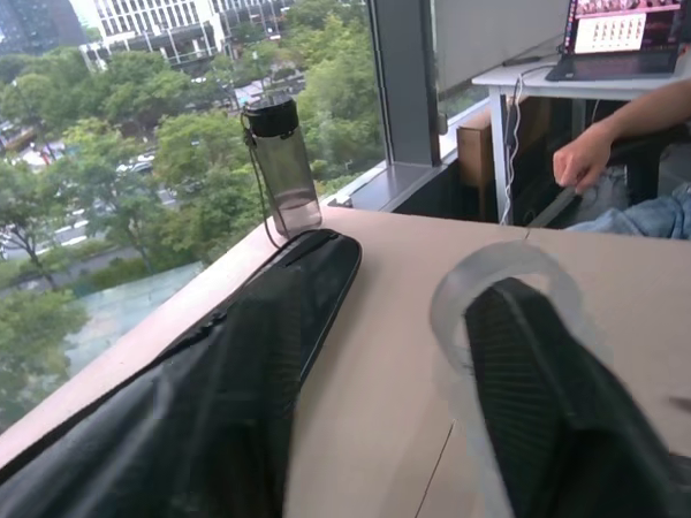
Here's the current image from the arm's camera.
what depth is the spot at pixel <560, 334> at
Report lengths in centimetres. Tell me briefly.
The camera is separated from the spot at pixel <560, 334> by 7.5 centimetres.
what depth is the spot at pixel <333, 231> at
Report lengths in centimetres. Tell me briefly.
The camera is separated from the spot at pixel <333, 231> by 60.9 centimetres.
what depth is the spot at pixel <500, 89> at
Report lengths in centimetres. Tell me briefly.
The camera is separated from the spot at pixel <500, 89> by 131.5 centimetres.
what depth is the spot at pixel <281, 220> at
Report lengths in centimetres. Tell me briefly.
The camera is separated from the spot at pixel <281, 220> by 71.5 centimetres.
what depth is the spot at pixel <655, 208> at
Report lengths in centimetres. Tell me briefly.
The camera is separated from the spot at pixel <655, 208> by 87.8 centimetres.
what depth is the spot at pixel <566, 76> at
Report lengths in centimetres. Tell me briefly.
The camera is separated from the spot at pixel <566, 76> by 115.8 centimetres.
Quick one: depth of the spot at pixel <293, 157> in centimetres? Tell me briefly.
Measured from the camera, the spot at pixel <293, 157> is 68.2 centimetres away.
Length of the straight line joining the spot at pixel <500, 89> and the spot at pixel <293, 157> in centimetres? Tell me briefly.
Between the spot at pixel <500, 89> and the spot at pixel <293, 157>, the distance is 89.3 centimetres.
